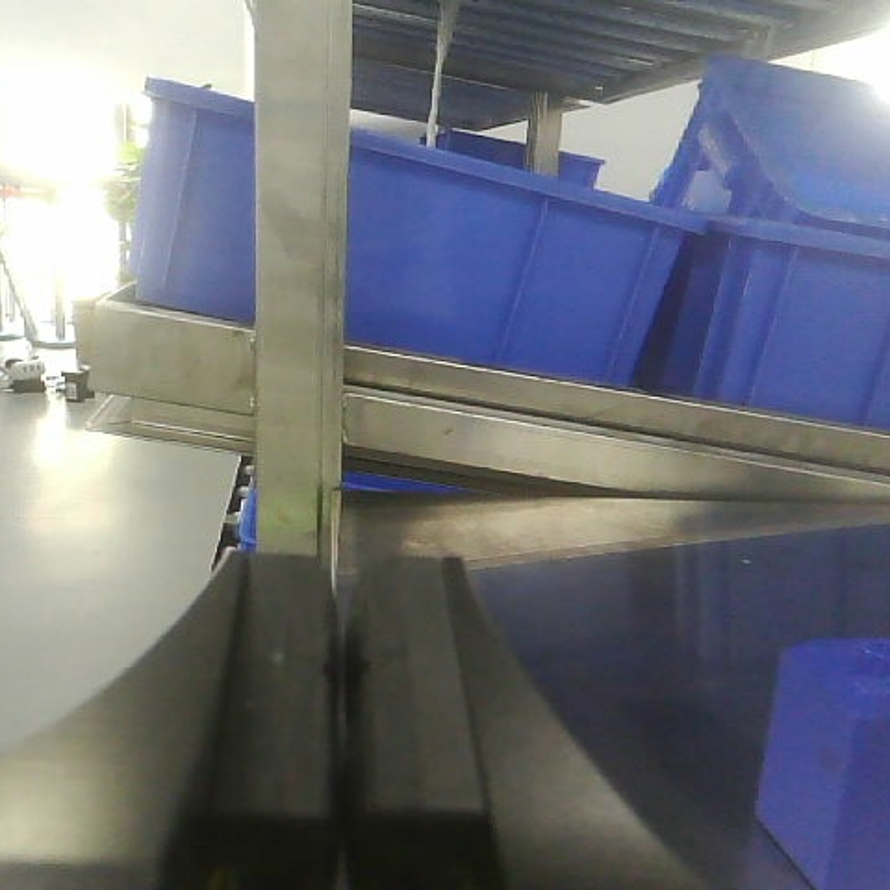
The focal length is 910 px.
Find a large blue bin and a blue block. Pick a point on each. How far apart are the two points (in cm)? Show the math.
Large blue bin: at (796, 319), depth ≈ 74.2 cm
Blue block: at (846, 774), depth ≈ 28.0 cm
Gap across the image ≈ 28.8 cm
Depth gap = 74.2 - 28.0 = 46.2 cm
Straight-line distance = sqrt(gap across the image^2 + depth gap^2) = sqrt(28.8^2 + 46.2^2) = 54.4 cm
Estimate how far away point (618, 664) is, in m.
0.436
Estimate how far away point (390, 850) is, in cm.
7.1
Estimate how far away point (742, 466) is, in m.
0.695
